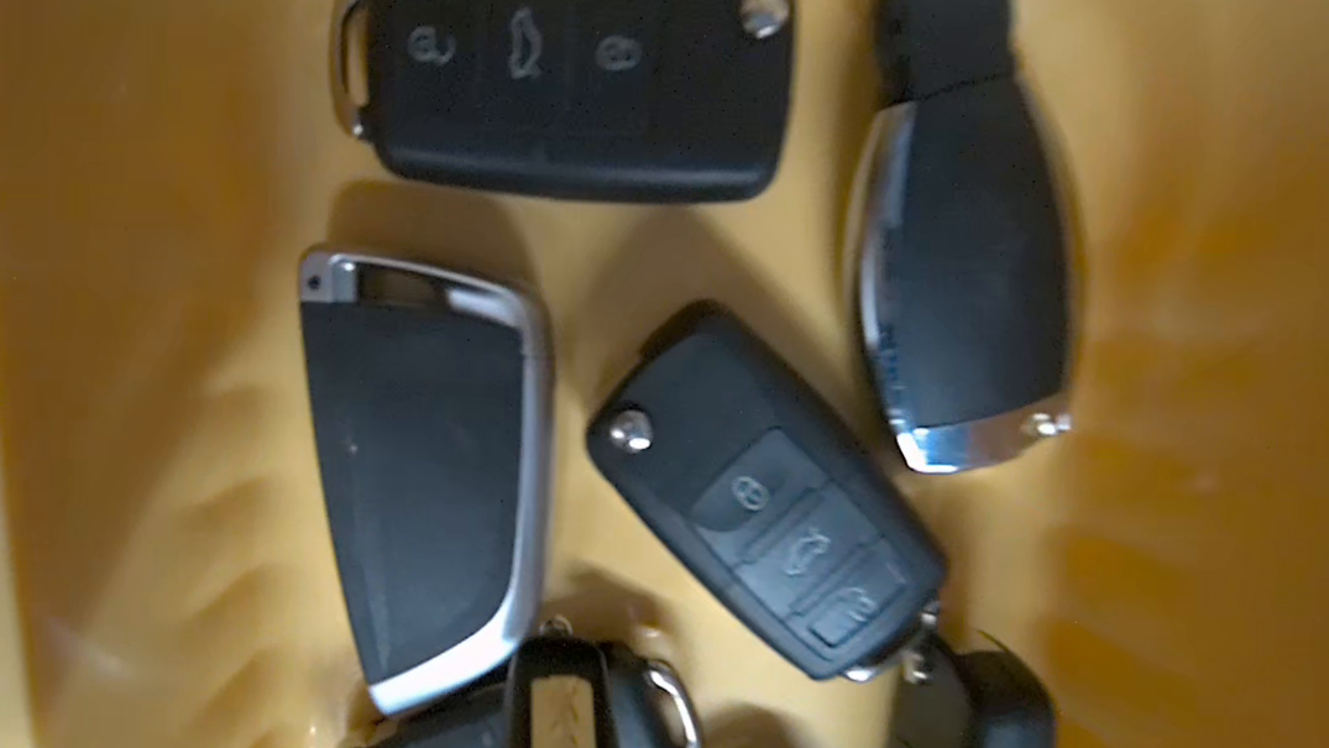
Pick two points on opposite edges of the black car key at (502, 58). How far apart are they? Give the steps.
Actual span: about 7.0 cm
Edges: (333, 47), (790, 79)
Span in pixels = sqrt((790 - 333)^2 + (79 - 47)^2) = 458 px
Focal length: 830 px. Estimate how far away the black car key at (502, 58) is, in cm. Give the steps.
Distance from the camera = focal length * actual span / span in pixels = 830 * 7.0 / 458 = 12.7 cm
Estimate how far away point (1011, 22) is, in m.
0.126
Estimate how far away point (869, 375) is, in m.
0.140
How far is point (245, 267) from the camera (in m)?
0.133
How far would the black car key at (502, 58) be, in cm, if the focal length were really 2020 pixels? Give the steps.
Distance from the camera = focal length * actual span / span in pixels = 2020 * 7.0 / 458 = 30.9 cm
